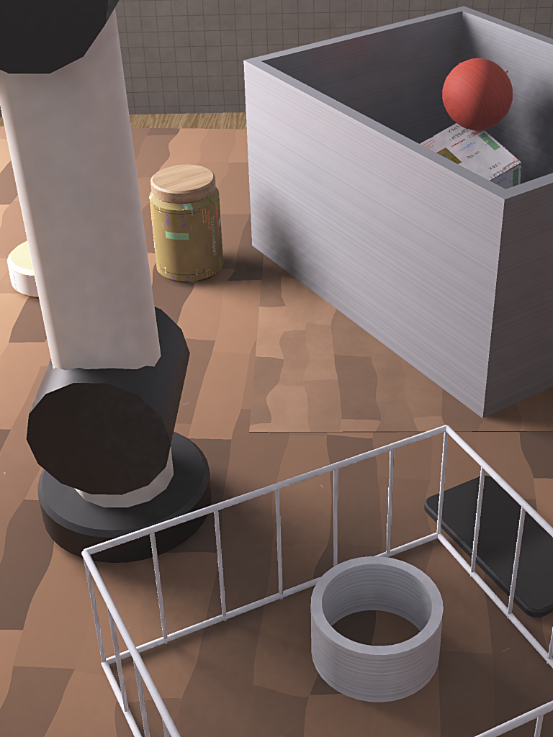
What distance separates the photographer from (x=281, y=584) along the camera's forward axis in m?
0.826

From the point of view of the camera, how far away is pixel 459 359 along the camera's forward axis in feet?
3.314

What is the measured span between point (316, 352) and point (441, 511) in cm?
28.4

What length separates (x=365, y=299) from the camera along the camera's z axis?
1114 mm

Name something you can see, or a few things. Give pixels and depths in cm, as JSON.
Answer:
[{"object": "jar", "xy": [186, 223], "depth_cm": 117.5}]

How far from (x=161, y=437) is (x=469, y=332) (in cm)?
32.0

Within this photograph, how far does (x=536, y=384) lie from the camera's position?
1.030m

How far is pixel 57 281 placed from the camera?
760mm

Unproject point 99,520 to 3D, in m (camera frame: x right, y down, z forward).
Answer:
(-0.138, 0.118, 0.861)

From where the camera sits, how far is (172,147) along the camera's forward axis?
1525 millimetres

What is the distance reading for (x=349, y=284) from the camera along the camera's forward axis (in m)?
1.131

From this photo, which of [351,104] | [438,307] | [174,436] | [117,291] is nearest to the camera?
[117,291]

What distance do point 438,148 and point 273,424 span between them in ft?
1.276

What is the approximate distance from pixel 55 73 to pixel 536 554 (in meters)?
0.500

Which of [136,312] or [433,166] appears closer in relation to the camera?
[136,312]

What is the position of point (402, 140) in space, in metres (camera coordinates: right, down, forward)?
(0.112, -0.202, 0.982)

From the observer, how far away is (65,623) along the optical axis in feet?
2.697

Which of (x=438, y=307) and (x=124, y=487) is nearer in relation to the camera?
(x=124, y=487)
